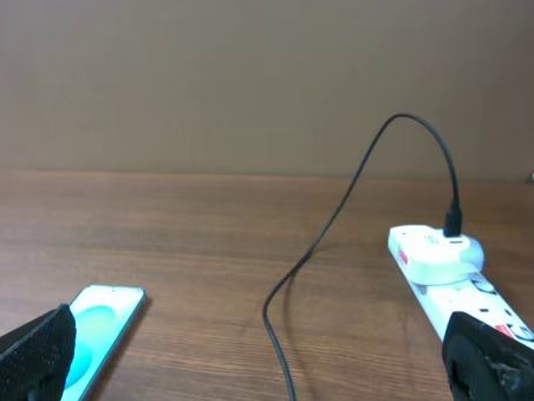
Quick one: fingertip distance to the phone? 31.4 cm.
